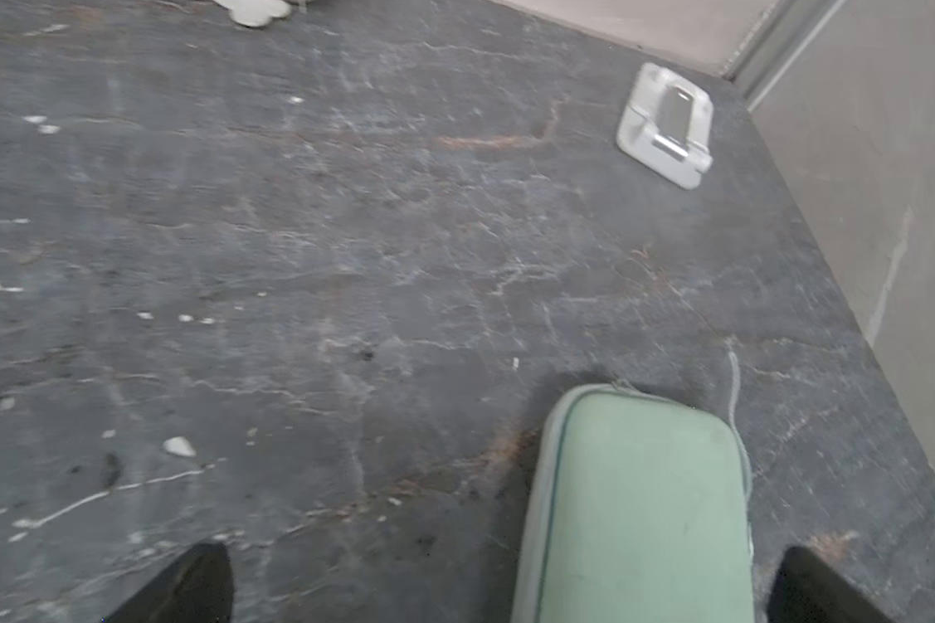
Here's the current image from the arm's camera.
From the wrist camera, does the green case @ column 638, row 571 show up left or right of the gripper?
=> The answer is right.
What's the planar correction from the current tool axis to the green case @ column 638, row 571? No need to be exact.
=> Go 4 centimeters to the right and 9 centimeters down.
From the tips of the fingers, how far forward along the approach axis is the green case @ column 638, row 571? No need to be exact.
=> 6 centimeters more.
